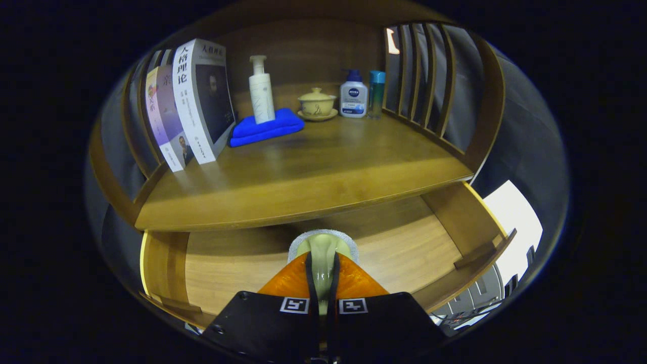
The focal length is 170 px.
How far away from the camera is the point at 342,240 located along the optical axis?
0.15 m

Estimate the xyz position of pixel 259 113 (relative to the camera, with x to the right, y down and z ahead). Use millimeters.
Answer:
(-133, -169, 273)

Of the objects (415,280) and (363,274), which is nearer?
(363,274)

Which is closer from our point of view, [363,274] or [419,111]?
[363,274]

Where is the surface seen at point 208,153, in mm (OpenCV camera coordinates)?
(-184, -63, 202)

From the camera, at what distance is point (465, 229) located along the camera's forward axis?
0.628 ft

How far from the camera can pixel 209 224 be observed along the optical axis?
0.13 m

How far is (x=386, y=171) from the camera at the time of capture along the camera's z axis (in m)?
0.19

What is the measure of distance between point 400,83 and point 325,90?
0.630 ft

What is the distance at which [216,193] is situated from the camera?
0.525 ft

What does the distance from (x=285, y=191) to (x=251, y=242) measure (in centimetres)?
13.6

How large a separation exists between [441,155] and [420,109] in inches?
5.87

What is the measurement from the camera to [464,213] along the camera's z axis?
0.20 m

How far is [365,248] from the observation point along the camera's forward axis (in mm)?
220

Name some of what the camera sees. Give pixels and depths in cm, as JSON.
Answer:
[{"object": "lidded tea bowl", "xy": [317, 103], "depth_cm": 27.9}, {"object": "teal bottle", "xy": [375, 93], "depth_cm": 29.6}, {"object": "countertop", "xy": [313, 167], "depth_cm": 19.4}, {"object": "wooden drawer", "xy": [405, 247], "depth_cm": 21.7}, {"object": "white pump bottle", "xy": [261, 91], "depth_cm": 24.2}, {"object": "folded blue cloth", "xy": [265, 129], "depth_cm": 25.4}]

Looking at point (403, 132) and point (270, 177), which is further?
point (403, 132)

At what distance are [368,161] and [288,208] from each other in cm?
12.1

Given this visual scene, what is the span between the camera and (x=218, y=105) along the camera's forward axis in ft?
0.70
